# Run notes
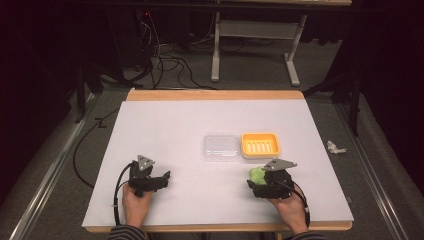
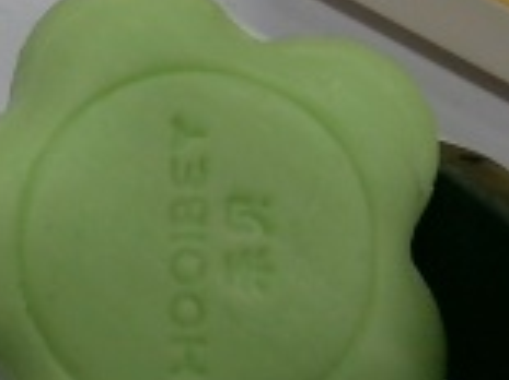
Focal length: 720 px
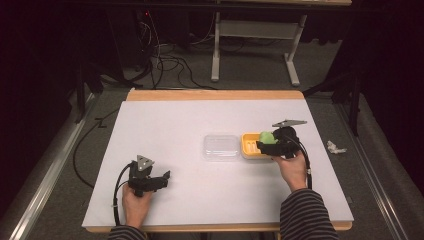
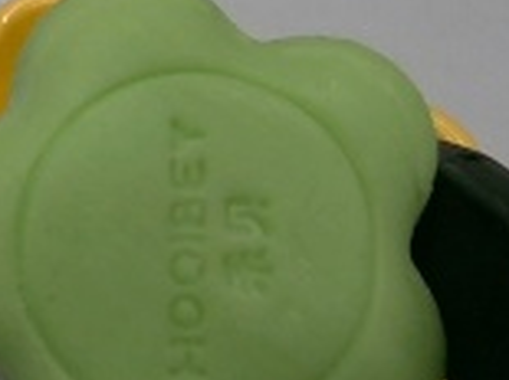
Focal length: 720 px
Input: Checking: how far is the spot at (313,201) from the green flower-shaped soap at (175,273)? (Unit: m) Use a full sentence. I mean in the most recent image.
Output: The real-world distance between the spot at (313,201) and the green flower-shaped soap at (175,273) is approximately 0.016 metres.
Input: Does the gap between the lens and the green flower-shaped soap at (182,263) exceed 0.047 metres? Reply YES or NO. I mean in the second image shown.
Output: YES
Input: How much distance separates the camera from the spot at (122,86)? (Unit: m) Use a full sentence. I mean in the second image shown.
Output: The camera is separated from the spot at (122,86) by 0.071 metres.
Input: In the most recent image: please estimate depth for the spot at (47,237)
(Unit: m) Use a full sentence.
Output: By my estimate, the spot at (47,237) is 0.070 metres from the camera.
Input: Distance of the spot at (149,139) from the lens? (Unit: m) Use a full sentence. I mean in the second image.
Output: The camera sees the spot at (149,139) at a depth of 0.071 metres.
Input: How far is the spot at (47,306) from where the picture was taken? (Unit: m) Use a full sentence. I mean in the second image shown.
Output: The camera's distance to the spot at (47,306) comes out to 0.069 metres.
